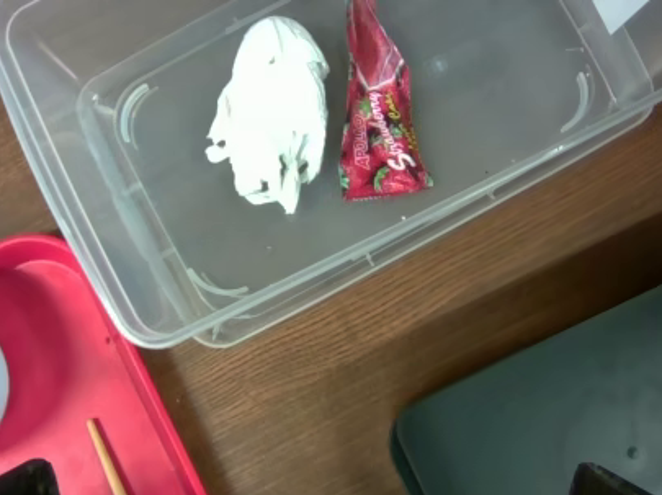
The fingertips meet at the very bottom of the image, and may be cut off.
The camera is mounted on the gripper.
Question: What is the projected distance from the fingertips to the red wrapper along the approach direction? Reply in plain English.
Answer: The red wrapper lies ahead of the gripper tips, along the gripper axis, by 24.3cm.

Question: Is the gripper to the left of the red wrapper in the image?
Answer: Yes.

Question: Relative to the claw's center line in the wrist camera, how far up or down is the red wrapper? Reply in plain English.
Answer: According to the wrist camera, the red wrapper sits relative to the claw's center line at 0.6cm up.

